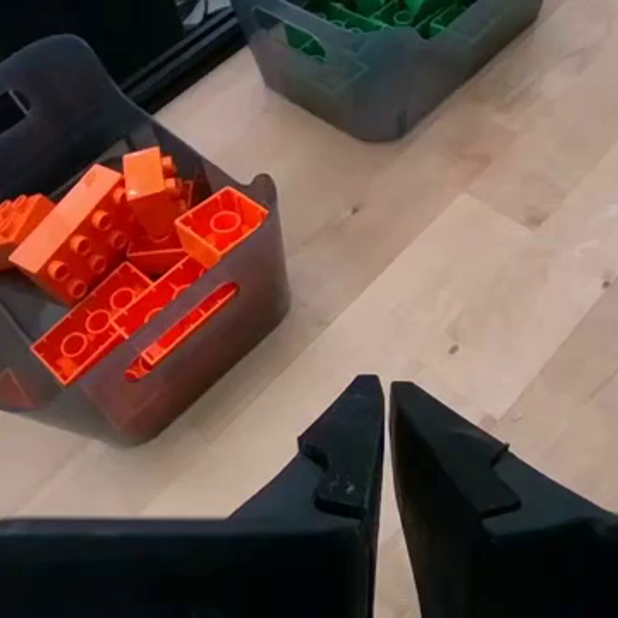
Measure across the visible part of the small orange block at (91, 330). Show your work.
True size ≈ 6.3 cm
Edges: (50, 368), (146, 280)
Apparent size = sqrt((146 - 50)^2 + (368 - 280)^2) = 130 px
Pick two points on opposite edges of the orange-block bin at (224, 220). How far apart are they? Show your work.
True size ≈ 3.6 cm
Edges: (185, 250), (247, 198)
Apparent size = sqrt((247 - 185)^2 + (250 - 198)^2) = 81 px
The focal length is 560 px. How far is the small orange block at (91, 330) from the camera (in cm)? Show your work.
Depth = focal length * true size / apparent size = 560 * 6.3 / 130 = 27.1 cm
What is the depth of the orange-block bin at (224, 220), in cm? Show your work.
Depth = focal length * true size / apparent size = 560 * 3.6 / 81 = 24.9 cm
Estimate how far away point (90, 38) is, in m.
1.41
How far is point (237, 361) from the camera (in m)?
0.28
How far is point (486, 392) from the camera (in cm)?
25.9
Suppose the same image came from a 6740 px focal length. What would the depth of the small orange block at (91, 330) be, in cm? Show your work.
Depth = focal length * true size / apparent size = 6740 * 6.3 / 130 = 326.6 cm
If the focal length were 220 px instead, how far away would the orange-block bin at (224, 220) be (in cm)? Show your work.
Depth = focal length * true size / apparent size = 220 * 3.6 / 81 = 9.8 cm
